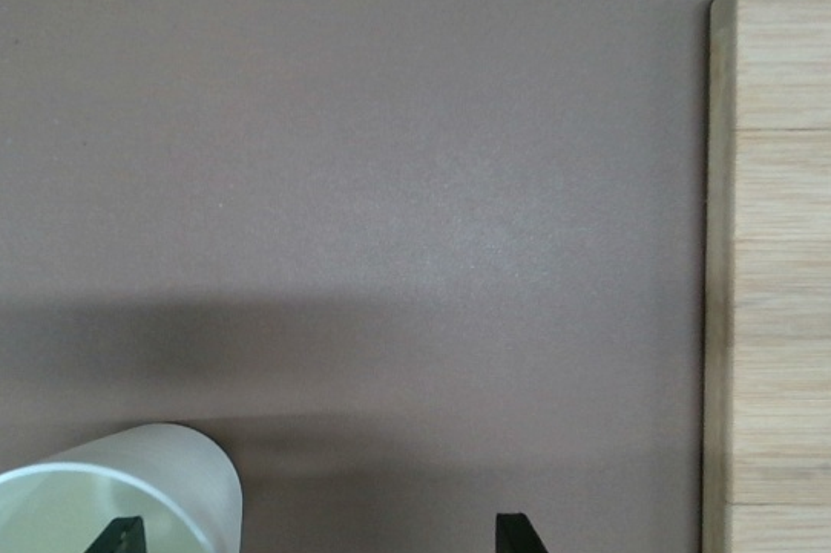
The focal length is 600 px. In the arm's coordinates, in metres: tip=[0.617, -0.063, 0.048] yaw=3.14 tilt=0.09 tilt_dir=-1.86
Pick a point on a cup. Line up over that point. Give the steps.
Cup: pixel (6, 541)
Spot straight below the gripper: (324, 466)
Error right in the picture ≈ -0.085 m
Error up in the picture ≈ -0.002 m
Picture right, in the arm's axes = (cos(yaw), sin(yaw)) = (cos(3.14), sin(3.14)) = (-1.000, 0.002)
Picture up, in the arm's axes = (-sin(yaw), cos(yaw)) = (-0.002, -1.000)
Move = error right × picture right + error up × picture up = -0.085 × (-1.000, 0.002) + (-0.002) × (-0.002, -1.000) = (0.085, 0.002) m
Target = tip + move = (0.617, -0.063) + (0.085, 0.002) = (0.702, -0.061) m
Distance to move = √(0.085² + 0.002²) = 0.085 m
Lined up to begin with (within 0.02 m)? 0.085 ≥ 0.02, so no
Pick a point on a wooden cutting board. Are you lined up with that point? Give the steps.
Wooden cutting board: pixel (776, 196)
Spot straight below the gripper: (324, 466)
Error right in the picture ≈ 0.160 m
Error up in the picture ≈ 0.094 m
Picture right, in the arm's axes = (cos(yaw), sin(yaw)) = (cos(3.14), sin(3.14)) = (-1.000, 0.002)
Picture up, in the arm's axes = (-sin(yaw), cos(yaw)) = (-0.002, -1.000)
Move = error right × picture right + error up × picture up = 0.160 × (-1.000, 0.002) + 0.094 × (-0.002, -1.000) = (-0.160, -0.094) m
Target = tip + move = (0.617, -0.063) + (-0.160, -0.094) = (0.457, -0.157) m
Distance to move = √((-0.160)² + (-0.094)²) = 0.186 m
Lined up (within 0.02 m)? 0.186 ≥ 0.02, so no
